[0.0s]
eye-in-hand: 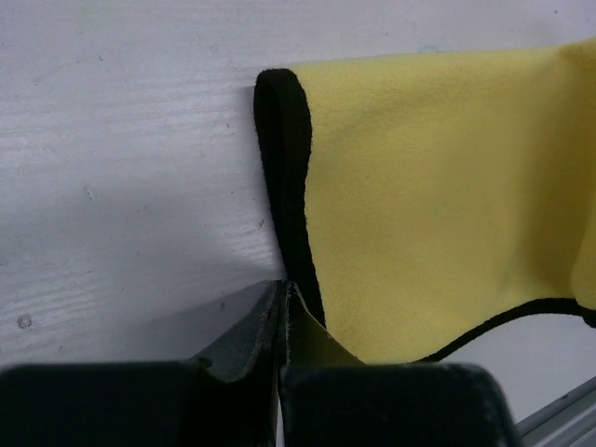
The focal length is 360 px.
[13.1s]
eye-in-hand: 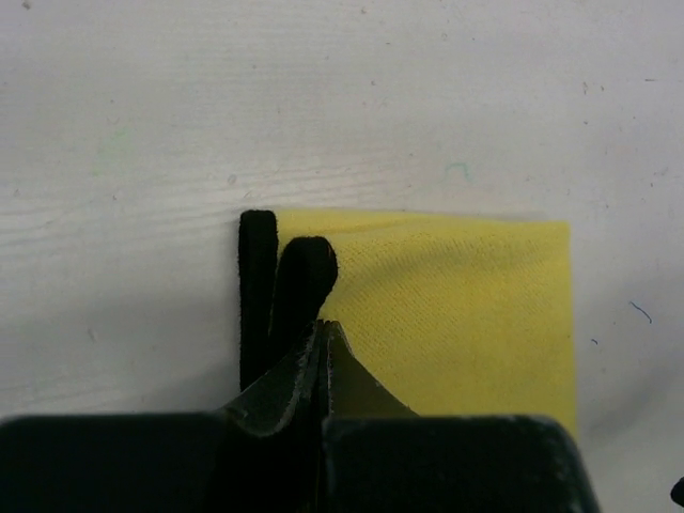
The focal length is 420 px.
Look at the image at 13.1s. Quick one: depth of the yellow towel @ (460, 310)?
0.184 m
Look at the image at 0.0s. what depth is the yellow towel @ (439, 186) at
0.171 m
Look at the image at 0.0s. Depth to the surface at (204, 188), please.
0.136 m
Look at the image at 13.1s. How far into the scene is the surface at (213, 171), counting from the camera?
0.147 m
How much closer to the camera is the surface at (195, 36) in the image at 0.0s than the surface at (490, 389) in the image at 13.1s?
0.062 m
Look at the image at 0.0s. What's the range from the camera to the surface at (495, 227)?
0.190 m
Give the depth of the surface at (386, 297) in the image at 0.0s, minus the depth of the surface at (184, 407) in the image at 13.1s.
0.028 m
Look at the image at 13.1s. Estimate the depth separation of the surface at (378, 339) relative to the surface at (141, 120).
0.028 m
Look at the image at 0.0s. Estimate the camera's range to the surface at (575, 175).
0.199 m
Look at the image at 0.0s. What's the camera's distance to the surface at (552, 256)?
0.206 m
